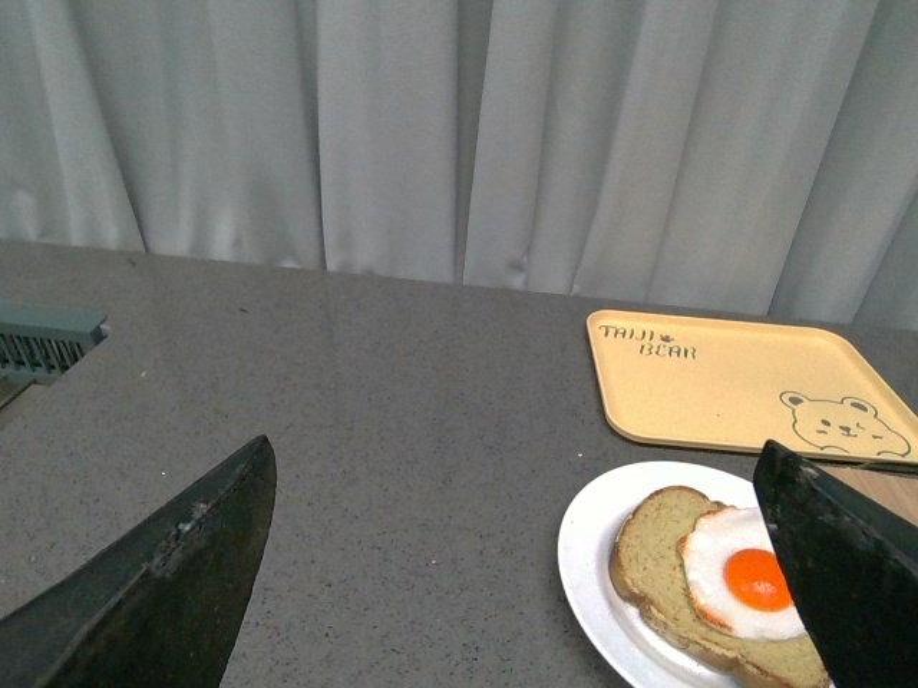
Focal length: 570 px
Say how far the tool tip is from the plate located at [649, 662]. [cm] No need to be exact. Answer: 29cm
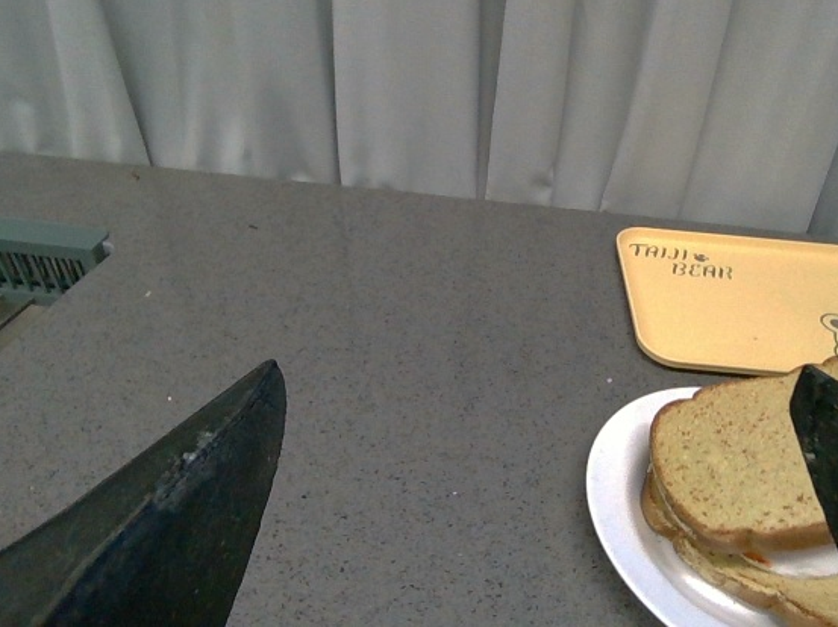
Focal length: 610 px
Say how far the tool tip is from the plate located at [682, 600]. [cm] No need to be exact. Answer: 29cm
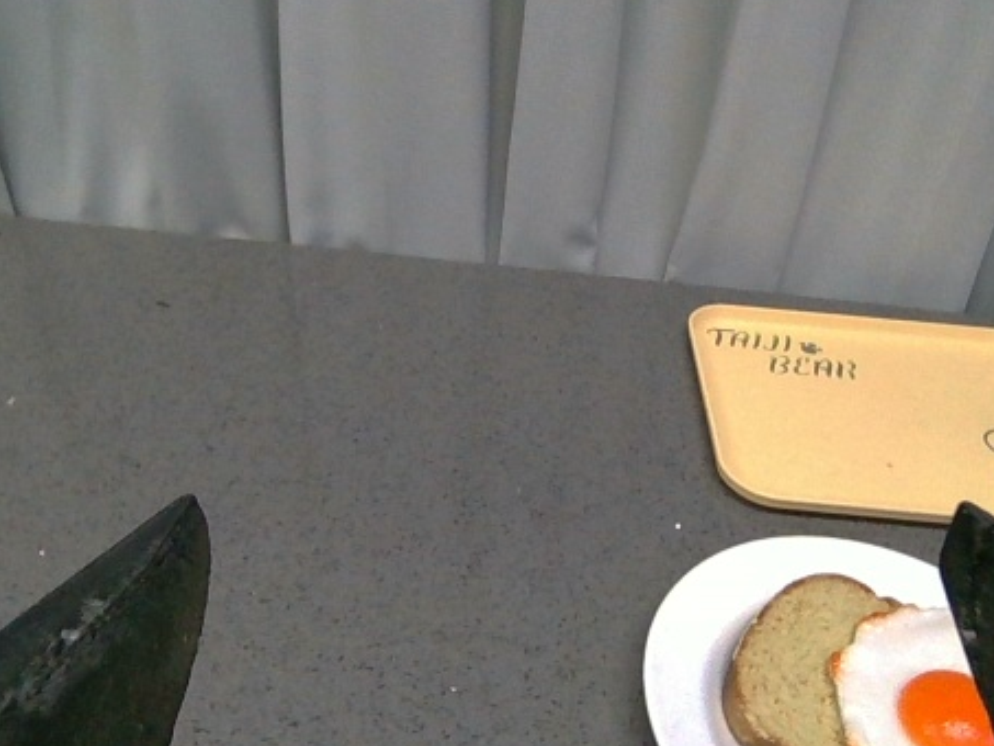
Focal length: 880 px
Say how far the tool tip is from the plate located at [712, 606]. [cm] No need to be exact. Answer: 35cm
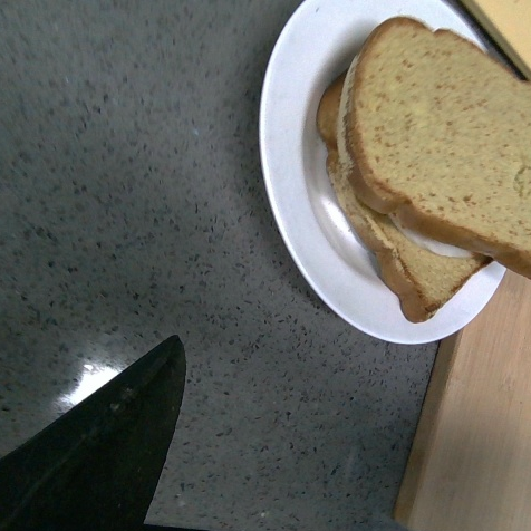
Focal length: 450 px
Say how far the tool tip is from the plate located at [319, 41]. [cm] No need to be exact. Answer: 18cm
